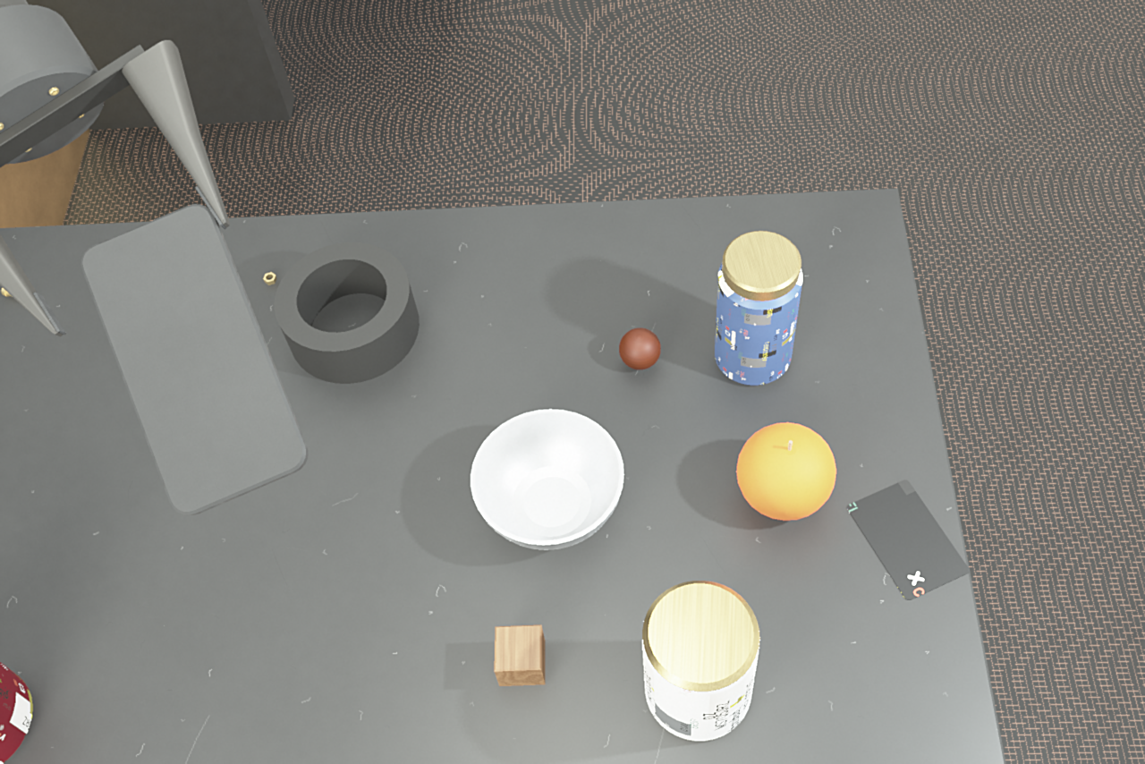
the spot at pixel (419, 61) depth estimate ... 2.559 m
the spot at pixel (606, 488) camera depth ... 0.941 m
the phone at (193, 360) vs the jar at (757, 307) nearer ... The phone
depth at the block at (520, 655) ... 0.857 m
the spot at pixel (340, 205) z-depth ... 2.356 m
